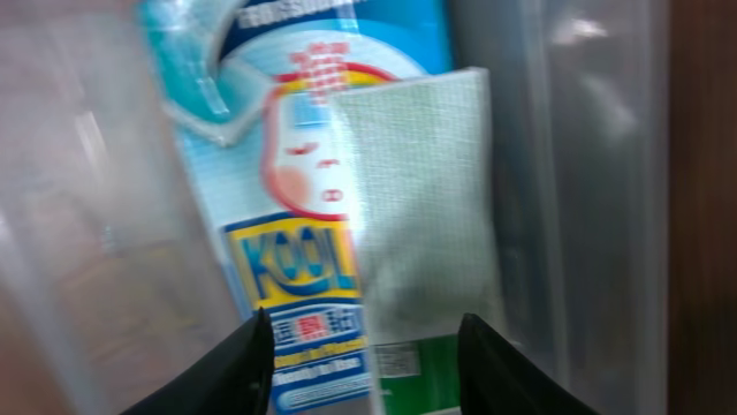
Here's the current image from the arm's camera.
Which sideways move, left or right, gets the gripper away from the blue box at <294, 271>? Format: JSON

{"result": "right"}

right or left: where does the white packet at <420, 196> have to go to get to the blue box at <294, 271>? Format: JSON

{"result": "left"}

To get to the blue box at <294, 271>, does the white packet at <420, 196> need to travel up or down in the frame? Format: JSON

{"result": "down"}

